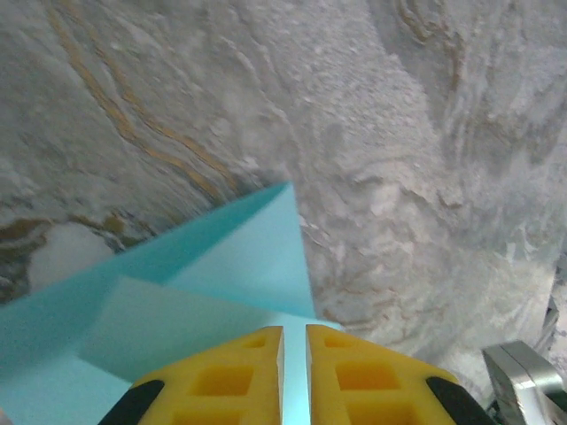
Operator: Which is nearer to us in this shot, the spot at pixel 316,177 or the spot at pixel 195,130?
Robot: The spot at pixel 195,130 is closest.
Operator: What's the distance to the spot at pixel 229,176 from the camera position, in cm? No need to be exact.
Robot: Its depth is about 11 centimeters.
Operator: Camera distance of the folded paper @ 204,292, in cm? No need to be exact.
Robot: Estimated at 11 centimeters.
Operator: How far off is the spot at pixel 211,47 from whoever took this picture, in cm? No need to be exact.
Robot: 10 centimeters or so.
Operator: Which would the camera see as farther away: the spot at pixel 345,166 or the spot at pixel 103,162?
Robot: The more distant is the spot at pixel 345,166.
Operator: How far off is the spot at pixel 58,397 from whoever took this picture, in cm? No need to be exact.
Robot: 8 centimeters or so.
